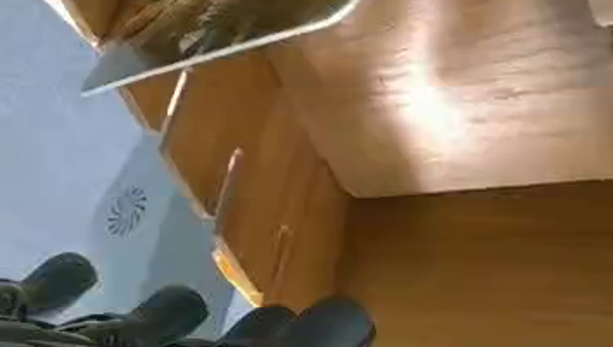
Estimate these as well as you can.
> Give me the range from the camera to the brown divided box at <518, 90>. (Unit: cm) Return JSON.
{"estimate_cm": 17.8}
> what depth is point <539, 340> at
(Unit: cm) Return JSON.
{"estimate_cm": 17.1}
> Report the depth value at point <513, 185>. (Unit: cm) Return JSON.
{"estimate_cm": 19.9}
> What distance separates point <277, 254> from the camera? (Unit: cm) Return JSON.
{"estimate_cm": 19.6}
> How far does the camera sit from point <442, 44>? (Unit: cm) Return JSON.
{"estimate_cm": 17.5}
